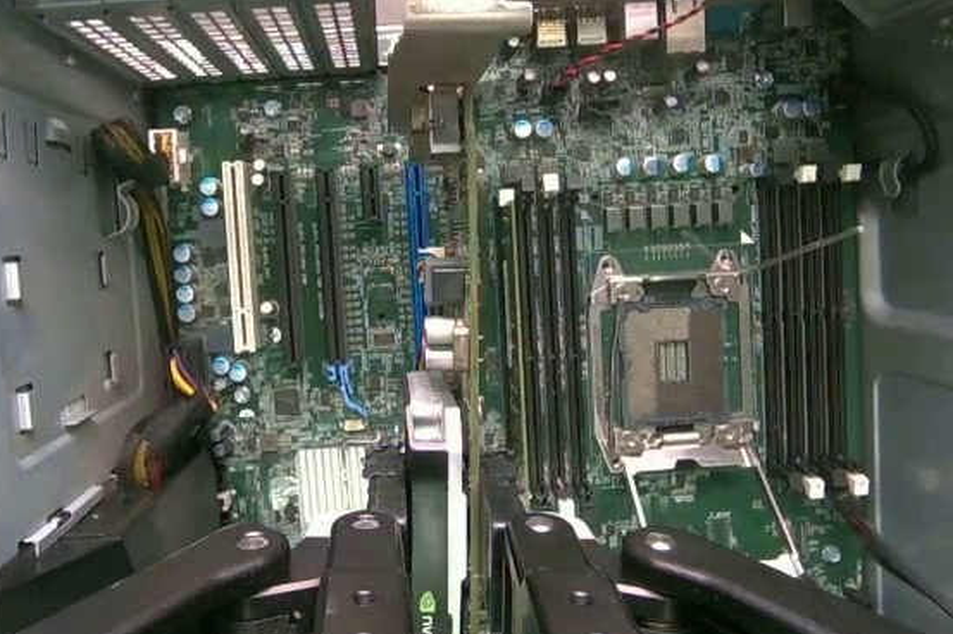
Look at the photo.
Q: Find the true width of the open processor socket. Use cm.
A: Approximately 7.6 cm.
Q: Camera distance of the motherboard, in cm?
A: Approximately 31.3 cm.
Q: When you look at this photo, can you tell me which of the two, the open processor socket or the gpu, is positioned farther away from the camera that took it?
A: The open processor socket.
